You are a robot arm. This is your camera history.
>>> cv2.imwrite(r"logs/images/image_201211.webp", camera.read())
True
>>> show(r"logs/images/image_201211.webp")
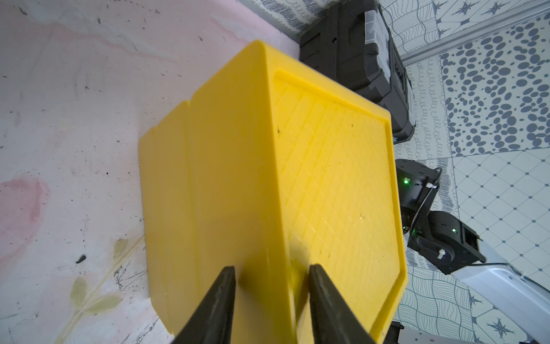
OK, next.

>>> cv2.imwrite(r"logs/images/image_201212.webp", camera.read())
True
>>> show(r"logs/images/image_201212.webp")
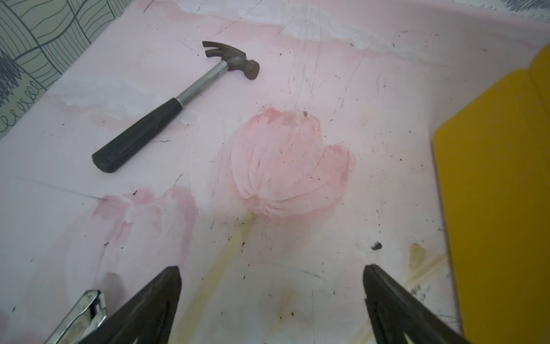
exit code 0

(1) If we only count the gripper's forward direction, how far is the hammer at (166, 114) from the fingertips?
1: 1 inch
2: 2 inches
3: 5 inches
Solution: 3
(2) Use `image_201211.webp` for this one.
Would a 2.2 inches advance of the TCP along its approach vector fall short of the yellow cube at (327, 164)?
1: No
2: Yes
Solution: 1
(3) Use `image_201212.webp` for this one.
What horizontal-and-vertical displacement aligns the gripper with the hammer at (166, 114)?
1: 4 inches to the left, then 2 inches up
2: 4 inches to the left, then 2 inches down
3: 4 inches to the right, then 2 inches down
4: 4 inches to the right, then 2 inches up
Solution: 1
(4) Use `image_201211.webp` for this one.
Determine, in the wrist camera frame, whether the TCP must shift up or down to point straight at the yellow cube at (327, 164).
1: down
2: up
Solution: 2
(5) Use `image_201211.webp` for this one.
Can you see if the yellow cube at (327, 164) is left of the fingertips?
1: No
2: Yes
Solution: 1
